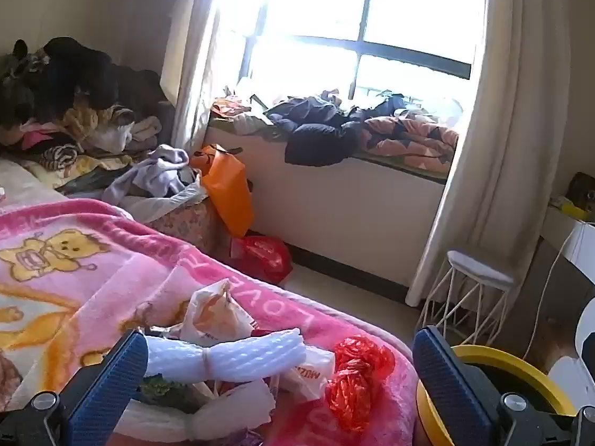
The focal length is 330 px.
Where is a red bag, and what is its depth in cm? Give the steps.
Location: (263, 258)
Edges: (231, 246), (292, 267)
Size in pixels = sqrt((292 - 231)^2 + (267 - 246)^2) = 65 px
True size ≈ 33.6 cm
Depth = focal length * true size / size in pixels = 330 * 33.6 / 65 = 170.6 cm
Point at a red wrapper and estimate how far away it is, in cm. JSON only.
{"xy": [362, 363], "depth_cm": 33.3}
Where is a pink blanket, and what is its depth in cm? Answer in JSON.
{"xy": [16, 342], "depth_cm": 27.4}
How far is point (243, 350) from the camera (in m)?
0.244
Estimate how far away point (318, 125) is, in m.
1.550
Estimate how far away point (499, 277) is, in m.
0.975
